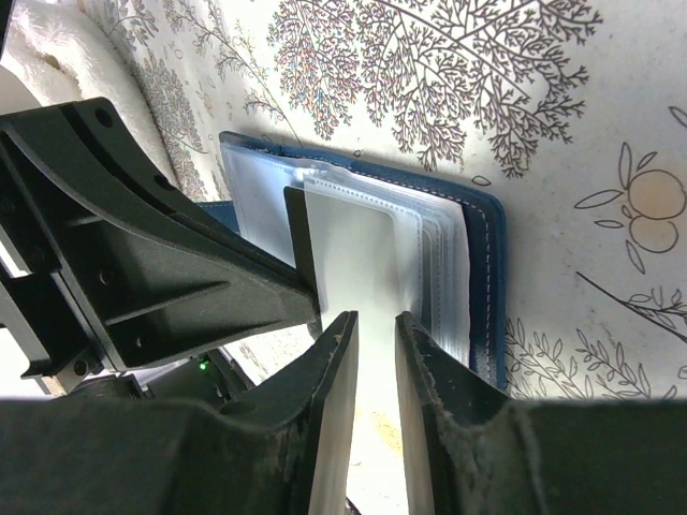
between the point at (257,352) and the point at (507,177) which is further from camera
Use a full sentence.
Depth comparison of the point at (257,352) and the point at (507,177): the farther is the point at (257,352).

Which is nearer in depth, the point at (675,59) or the point at (143,302)? Use a full sentence.
Of the point at (675,59) and the point at (143,302), the lower depth value goes to the point at (675,59).

What's the range from the camera to the point at (524,261)? (Unit: millimeters) Use a full sentence.
Measured from the camera, the point at (524,261) is 112 mm away.

In this photo, does the point at (82,374) lie less than 100 mm from the point the shot was taken from? Write 1 for yes and 0 for no.
0

Depth estimate for the point at (297,65), please. (Unit: millimeters) Use a full sentence.
The z-distance from the camera to the point at (297,65) is 160 mm.

